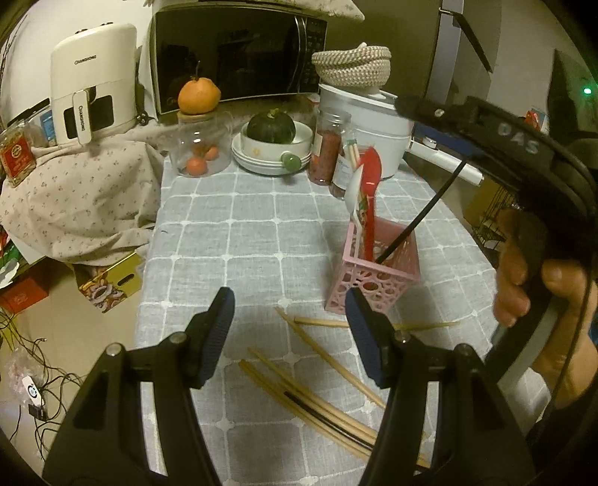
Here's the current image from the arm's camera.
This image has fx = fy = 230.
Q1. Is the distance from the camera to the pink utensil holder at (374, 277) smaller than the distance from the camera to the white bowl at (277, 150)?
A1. Yes

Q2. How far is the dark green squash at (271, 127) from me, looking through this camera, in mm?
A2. I'd estimate 401 mm.

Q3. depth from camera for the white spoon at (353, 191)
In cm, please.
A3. About 20.3 cm from the camera.

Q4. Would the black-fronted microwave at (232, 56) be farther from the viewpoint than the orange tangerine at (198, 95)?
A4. Yes

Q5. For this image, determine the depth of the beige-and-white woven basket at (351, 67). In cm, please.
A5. Maybe 34.1 cm.

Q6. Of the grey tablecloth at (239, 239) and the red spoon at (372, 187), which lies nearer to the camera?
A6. The closer one is the red spoon.

